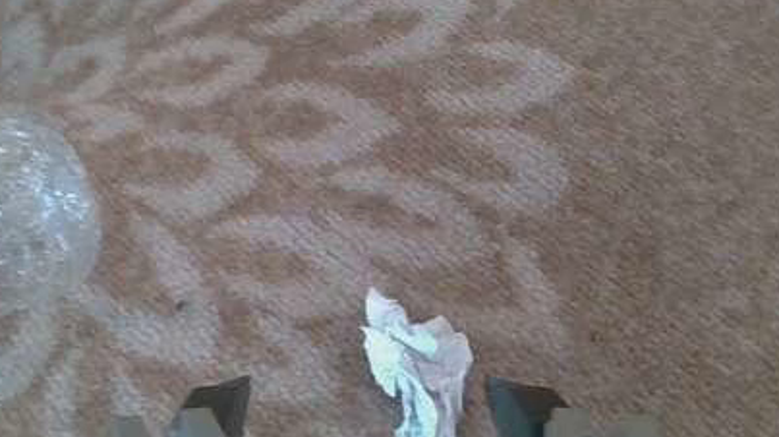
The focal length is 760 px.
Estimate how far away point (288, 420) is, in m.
0.240
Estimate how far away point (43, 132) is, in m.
0.303
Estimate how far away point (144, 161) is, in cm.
29.1
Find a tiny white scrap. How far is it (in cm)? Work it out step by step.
Pixel: (416, 366)
Edges: (373, 375), (465, 384)
Size in pixels = sqrt((465 - 373)**2 + (384 - 375)**2) = 92 px
Physical size ~ 2.8 cm
Distance from the camera = focal length * physical size / size in pixels = 760 * 2.8 / 92 = 23.1 cm
